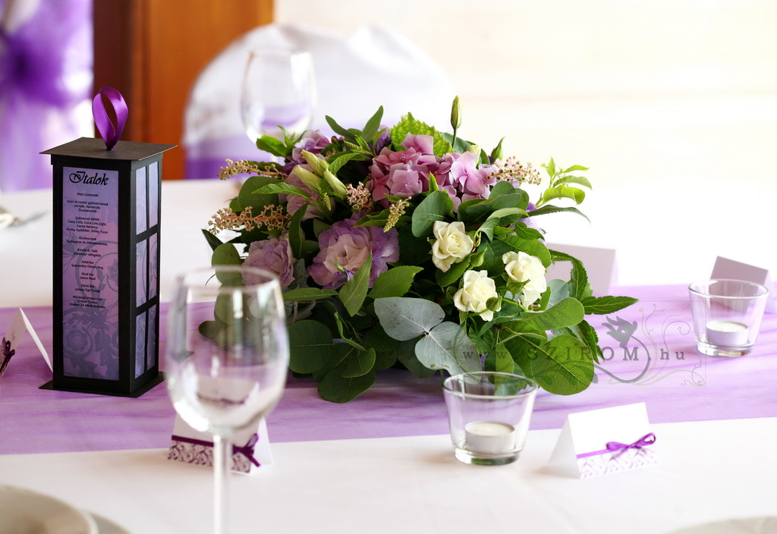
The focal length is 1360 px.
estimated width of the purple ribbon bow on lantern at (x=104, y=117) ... 0.026 m
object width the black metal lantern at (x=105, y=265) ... 0.078 m
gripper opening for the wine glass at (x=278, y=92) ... 0.092 m
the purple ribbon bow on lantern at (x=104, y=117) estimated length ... 0.049 m
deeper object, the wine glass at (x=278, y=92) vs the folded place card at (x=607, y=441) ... the wine glass
